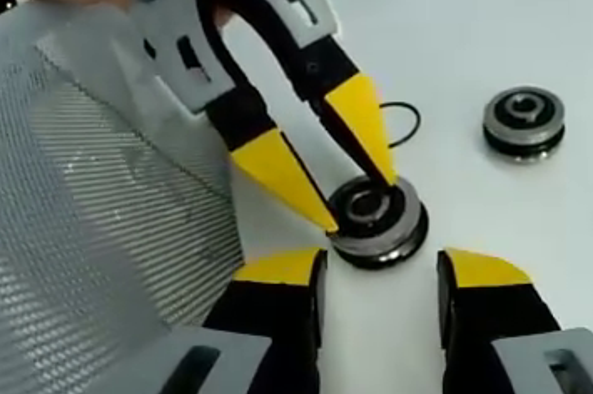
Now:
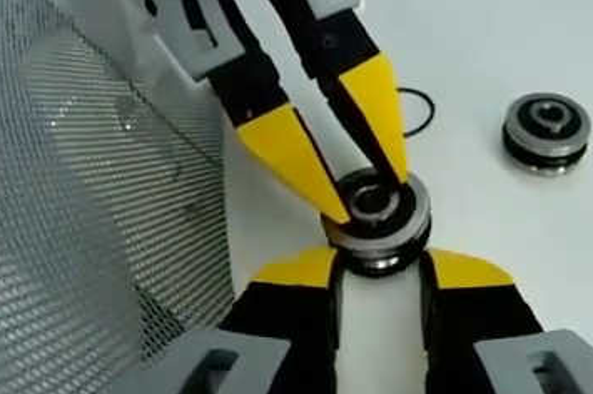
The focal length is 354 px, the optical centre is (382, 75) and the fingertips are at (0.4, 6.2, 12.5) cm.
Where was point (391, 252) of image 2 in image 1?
[385, 248]
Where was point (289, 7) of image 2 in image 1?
[276, 38]
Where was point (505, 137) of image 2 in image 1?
[485, 133]
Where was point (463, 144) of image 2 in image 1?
[449, 145]
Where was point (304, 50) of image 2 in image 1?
[294, 76]
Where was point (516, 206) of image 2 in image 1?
[502, 194]
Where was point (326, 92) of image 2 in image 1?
[317, 112]
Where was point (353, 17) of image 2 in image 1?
[332, 42]
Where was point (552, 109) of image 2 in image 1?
[524, 101]
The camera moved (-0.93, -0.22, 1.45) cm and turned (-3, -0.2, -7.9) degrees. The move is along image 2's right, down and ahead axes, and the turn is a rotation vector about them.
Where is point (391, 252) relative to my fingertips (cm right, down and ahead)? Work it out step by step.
Same point in image 1: (385, 248)
Lens distortion: large, but it has little effect on this depth
With the camera's turn undone = (385, 248) rotated by (3, 0.2, 7.9) degrees = (364, 225)
Parallax in x = 364 − 391 = -27 px
Pixels from centre = 364 − 382 = -18 px
Depth = (focal length × move right − pixels from centre × move ahead) / parallax = (354 × (-0.93) − (-18) × 1.45) / (-27) = (-329.22 − (-26.1)) / (-27) = -303.12 / (-27) = 11.2 cm
Right of the camera ≈ 0.3 cm
Down from the camera ≈ 6.1 cm
Offset = (right, down, depth) − fingertips = (0.3, 6.1, 11.2) − (0.4, 6.2, 12.5) = (-0.1, -0.1, -1.3) cm
Between the fingers? yes
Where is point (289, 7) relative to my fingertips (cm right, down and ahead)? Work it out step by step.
Same point in image 1: (276, 38)
Lens distortion: too large to triangulate
Estimated depth ≈ 13.7 cm
Right of the camera = (x − centre x) × depth / focal length = (289 − 382) × 13.7 / 354 = -3.6 cm
Down from the camera = (y − centre y) × depth / focal length = (7 − 75) × 13.7 / 354 = -2.6 cm
Offset = (right, down, depth) − fingertips = (-3.6, -2.6, 13.7) − (0.4, 6.2, 12.5) = (-4.0, -8.8, 1.2) cm
Between the fingers? no
